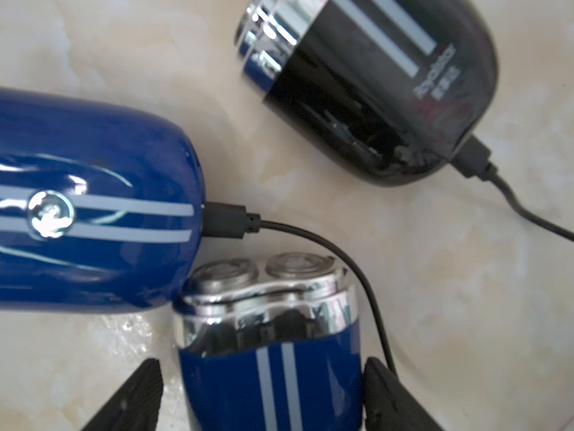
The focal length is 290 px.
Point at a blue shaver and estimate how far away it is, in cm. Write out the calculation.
Position in the image: (267, 339)
Edge pixels: (182, 371), (360, 361)
Size in the image = √((360 - 182)² + (371 - 361)²) = 178 px
True size ≈ 4.9 cm
Distance from the camera = focal length × true size / size in the image = 290 × 4.9 / 178 = 8.0 cm
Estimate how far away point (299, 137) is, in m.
0.10
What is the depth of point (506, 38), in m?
0.11
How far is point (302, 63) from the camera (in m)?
0.07
